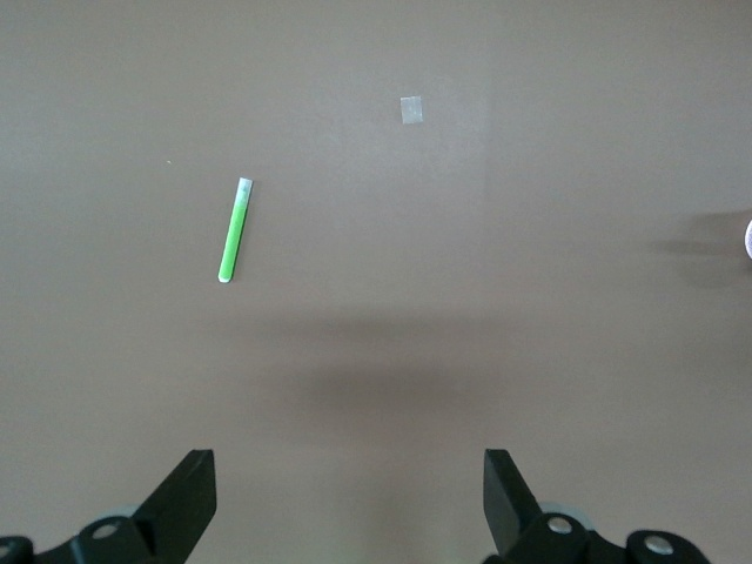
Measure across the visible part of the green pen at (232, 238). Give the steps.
Actual span: about 13.1 cm
Edges: (223, 282), (246, 179)
Apparent span = sqrt((246 - 223)^2 + (282 - 179)^2) = 106 px
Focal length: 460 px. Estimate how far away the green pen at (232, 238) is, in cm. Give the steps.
Distance from the camera = focal length * actual span / apparent span = 460 * 13.1 / 106 = 56.8 cm
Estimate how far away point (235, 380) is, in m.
0.596
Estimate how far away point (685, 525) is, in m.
0.611
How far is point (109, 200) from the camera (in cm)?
56.3
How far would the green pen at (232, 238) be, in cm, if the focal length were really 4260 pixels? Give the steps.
Distance from the camera = focal length * actual span / apparent span = 4260 * 13.1 / 106 = 526.5 cm
